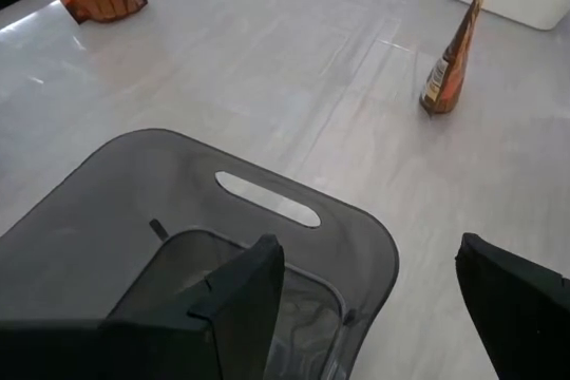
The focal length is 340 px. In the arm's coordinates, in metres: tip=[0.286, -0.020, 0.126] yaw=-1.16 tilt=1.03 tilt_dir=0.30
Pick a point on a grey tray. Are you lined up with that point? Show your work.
Grey tray: pixel (155, 211)
Going straight down, the gripper lands at: (320, 344)
Gap right in the image ≈ -0.098 m
Gap up in the image ≈ 0.055 m
Image right, in the arm's axes = (cos(yaw), sin(yaw)) = (cos(-1.16), sin(-1.16)) = (0.399, -0.917)
Image up, in the arm's axes = (-sin(yaw), cos(yaw)) = (0.917, 0.399)
Move = gap right × image right + gap up × image up = -0.098 × (0.399, -0.917) + 0.055 × (0.917, 0.399) = (0.011, 0.112) m
Goal = tip + move = (0.286, -0.020) + (0.011, 0.112) = (0.297, 0.092) m
Length of the move = √(0.011² + 0.112²) = 0.113 m
Lined up (within 0.02 m)? 0.113 ≥ 0.02, so no
